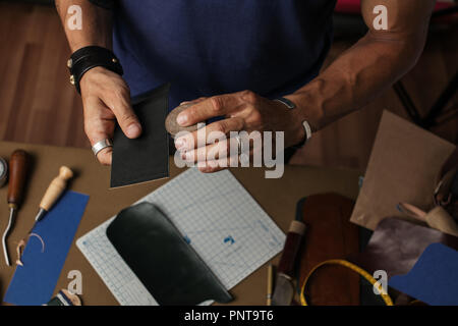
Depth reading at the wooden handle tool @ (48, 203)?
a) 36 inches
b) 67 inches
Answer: a
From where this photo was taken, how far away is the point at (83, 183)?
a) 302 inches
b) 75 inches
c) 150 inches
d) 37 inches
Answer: d
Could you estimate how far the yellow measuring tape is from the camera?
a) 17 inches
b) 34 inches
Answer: b
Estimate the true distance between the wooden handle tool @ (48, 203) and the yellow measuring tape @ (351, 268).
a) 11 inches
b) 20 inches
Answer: b
